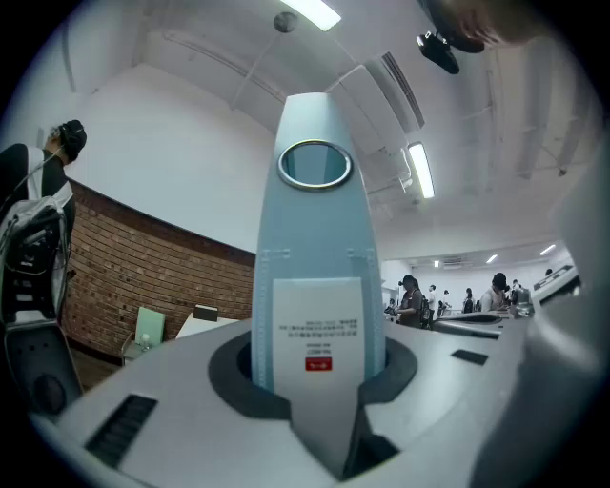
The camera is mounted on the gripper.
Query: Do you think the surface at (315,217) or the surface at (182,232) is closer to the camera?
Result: the surface at (315,217)
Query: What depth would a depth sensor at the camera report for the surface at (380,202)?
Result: 279.1 cm
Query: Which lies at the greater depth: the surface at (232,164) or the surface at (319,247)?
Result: the surface at (232,164)
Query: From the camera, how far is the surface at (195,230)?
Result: 105.6 cm
